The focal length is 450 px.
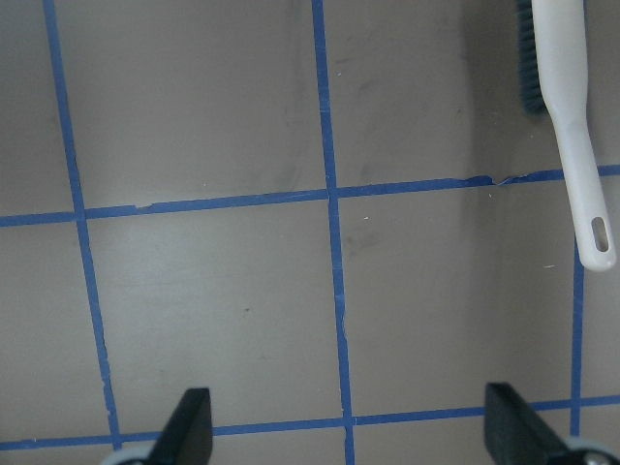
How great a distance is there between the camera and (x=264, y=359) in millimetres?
460

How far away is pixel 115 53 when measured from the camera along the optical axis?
41.0 centimetres

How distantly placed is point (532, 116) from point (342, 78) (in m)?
0.182

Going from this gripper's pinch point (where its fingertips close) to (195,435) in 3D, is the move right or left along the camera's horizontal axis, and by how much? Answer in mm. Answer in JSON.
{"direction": "left", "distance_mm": 44}

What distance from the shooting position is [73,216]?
43.5 centimetres

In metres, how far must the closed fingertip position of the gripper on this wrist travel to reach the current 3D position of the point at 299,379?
0.319

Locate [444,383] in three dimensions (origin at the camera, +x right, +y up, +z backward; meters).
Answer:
(0.133, -0.159, -0.464)

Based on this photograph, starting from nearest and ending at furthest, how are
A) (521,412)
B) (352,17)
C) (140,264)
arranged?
1. (521,412)
2. (352,17)
3. (140,264)

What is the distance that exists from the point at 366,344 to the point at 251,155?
0.726ft

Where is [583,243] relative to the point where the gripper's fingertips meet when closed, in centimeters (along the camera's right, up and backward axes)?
(20.2, 4.9, -19.5)

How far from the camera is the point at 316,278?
0.445 m

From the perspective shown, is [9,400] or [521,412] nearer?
[521,412]

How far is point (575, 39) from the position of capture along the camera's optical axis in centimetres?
35.9

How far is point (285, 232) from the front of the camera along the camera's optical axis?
43.8 centimetres

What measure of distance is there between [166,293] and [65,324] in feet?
0.360

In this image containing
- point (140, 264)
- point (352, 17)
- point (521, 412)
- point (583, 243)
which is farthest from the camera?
point (140, 264)

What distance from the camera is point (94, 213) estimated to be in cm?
43.4

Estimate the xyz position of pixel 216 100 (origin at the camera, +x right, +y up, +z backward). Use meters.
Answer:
(-0.092, 0.120, -0.417)

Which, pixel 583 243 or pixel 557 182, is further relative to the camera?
pixel 557 182

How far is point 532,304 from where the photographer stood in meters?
0.450

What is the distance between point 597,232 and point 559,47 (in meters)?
0.151

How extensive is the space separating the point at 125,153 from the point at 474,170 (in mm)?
332

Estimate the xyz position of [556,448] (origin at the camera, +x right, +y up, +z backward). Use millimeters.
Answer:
(59, -54, -110)

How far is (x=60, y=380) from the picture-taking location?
0.464m

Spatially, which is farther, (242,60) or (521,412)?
(242,60)

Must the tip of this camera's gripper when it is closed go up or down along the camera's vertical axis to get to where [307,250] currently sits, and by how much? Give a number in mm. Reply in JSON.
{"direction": "up", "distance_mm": 40}

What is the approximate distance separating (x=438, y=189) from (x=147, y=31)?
307 millimetres
